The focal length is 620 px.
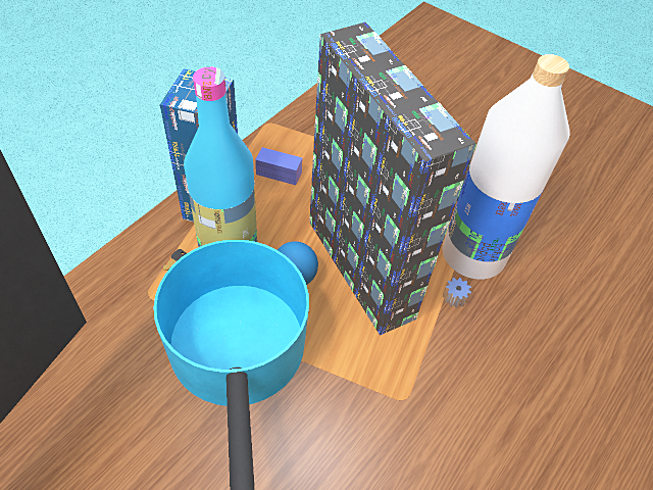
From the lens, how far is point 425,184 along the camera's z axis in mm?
559

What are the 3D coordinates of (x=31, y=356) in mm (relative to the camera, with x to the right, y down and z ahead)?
(-285, 108, 593)

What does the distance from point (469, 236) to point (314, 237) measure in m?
0.211

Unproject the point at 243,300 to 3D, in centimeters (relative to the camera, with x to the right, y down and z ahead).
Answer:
(-10.6, 7.1, 78.9)

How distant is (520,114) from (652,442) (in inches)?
15.77

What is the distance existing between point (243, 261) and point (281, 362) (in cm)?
15.3

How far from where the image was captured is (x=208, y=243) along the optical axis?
74.5 centimetres

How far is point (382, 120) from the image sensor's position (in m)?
0.576

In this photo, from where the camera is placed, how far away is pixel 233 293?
79.5 cm

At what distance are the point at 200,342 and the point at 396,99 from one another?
1.231 feet

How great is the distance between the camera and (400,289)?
0.701 meters

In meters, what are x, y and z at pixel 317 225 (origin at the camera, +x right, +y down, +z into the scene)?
(-0.012, -0.027, 0.846)

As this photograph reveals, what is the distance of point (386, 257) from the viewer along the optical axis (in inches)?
26.56

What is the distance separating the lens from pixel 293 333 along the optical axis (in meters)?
0.765

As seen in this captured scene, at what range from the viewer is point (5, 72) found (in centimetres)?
231.8

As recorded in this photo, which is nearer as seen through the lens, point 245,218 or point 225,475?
point 225,475

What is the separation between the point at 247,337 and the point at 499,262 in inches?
13.25

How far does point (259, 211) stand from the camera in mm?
883

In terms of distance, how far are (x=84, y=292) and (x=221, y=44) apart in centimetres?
191.5
